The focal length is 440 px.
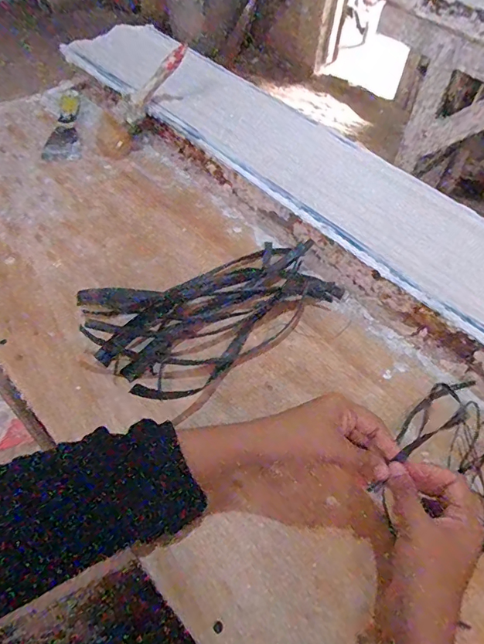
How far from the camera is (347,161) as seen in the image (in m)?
0.72

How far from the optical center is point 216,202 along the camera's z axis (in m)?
0.67

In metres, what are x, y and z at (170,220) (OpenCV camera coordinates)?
(-0.104, -0.148, 0.636)

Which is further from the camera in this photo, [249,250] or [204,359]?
[249,250]

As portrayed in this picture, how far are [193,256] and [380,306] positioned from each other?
0.840 feet

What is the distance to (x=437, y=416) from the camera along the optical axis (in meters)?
0.47

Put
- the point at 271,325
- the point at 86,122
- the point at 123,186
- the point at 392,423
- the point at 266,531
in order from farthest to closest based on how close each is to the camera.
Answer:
the point at 86,122, the point at 123,186, the point at 271,325, the point at 392,423, the point at 266,531

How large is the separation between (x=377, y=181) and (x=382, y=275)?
0.26 meters

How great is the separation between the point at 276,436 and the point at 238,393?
82 millimetres

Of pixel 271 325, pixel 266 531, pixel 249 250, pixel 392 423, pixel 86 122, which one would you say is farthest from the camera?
pixel 86 122

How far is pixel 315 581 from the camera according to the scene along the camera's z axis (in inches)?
14.69

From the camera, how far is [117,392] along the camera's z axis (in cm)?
46.5

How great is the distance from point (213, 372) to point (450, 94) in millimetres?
1280

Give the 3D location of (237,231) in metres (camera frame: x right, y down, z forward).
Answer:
(-0.006, -0.131, 0.633)

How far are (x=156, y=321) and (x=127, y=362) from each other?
60 millimetres

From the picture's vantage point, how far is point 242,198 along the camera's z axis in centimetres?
67.1

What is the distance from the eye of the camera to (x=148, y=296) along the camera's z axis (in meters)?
0.53

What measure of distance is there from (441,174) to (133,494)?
6.998 feet

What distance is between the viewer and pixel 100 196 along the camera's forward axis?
0.65 meters

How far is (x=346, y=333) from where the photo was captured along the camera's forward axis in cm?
53.7

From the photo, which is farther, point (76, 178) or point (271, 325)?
point (76, 178)

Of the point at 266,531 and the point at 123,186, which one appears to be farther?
the point at 123,186

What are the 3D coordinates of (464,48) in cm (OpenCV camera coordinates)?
(62.5, -77.1, 123.3)
